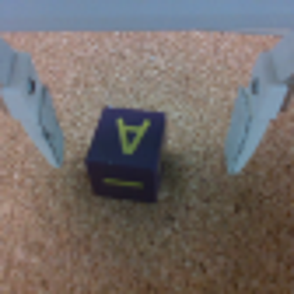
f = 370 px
longest dimension the purple block @ [124, 159]
No need to be exact.
Around 0.05 m.
What gripper opening do I need for the purple block @ [124, 159]? No need to be exact.
Around 0.03 m.
